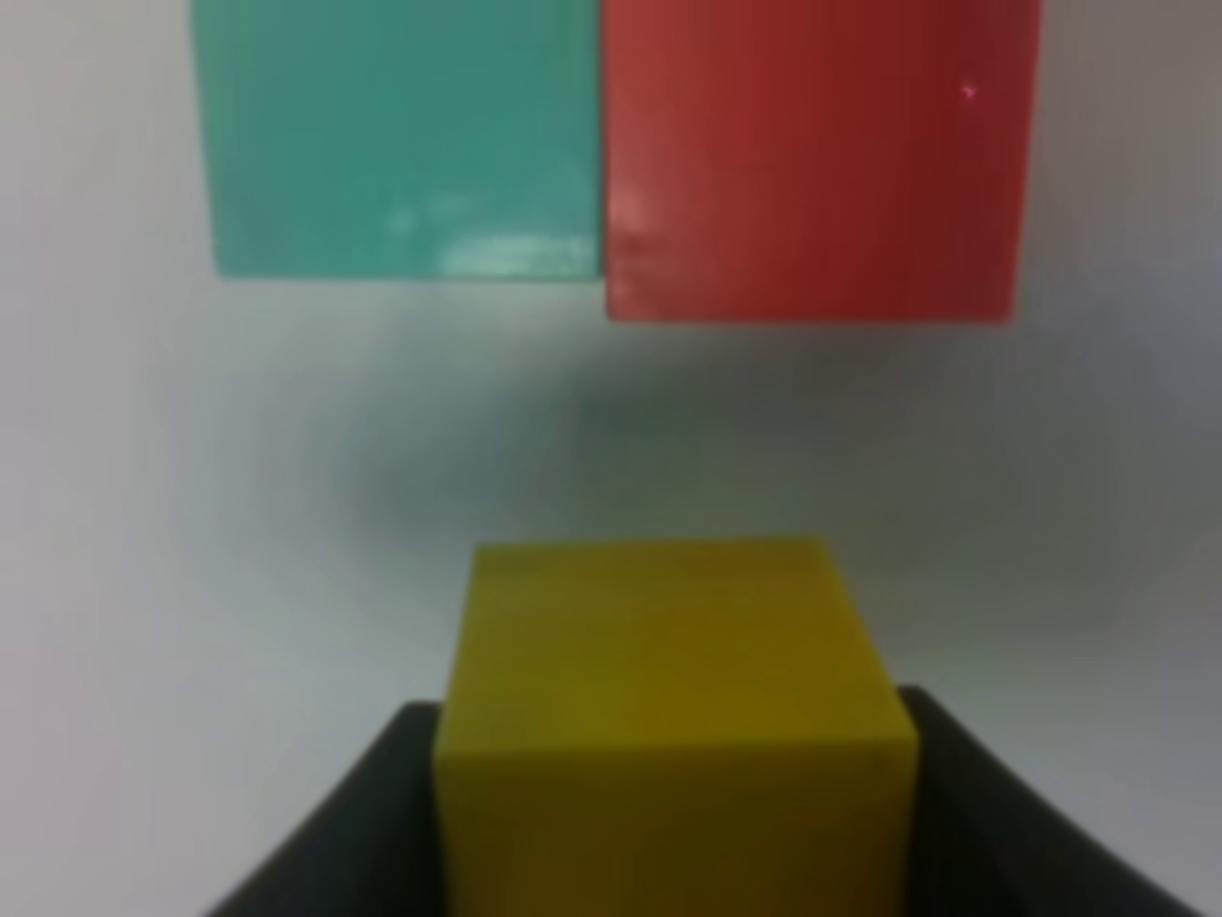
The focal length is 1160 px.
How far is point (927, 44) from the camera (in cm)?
10.8
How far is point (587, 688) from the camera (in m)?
0.109
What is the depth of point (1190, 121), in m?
0.142
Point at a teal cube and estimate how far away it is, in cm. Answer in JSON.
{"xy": [392, 136], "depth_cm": 11.3}
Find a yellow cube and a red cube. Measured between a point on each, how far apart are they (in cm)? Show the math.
Yellow cube: pixel (669, 661), depth ≈ 11.3 cm
Red cube: pixel (821, 155), depth ≈ 11.1 cm
Gap in the image plane ≈ 5.1 cm
Depth gap = 11.3 - 11.1 = 0.2 cm
Distance = √(gap in the image plane² + depth gap²) = √(5.1² + 0.2²) = 5.1 cm
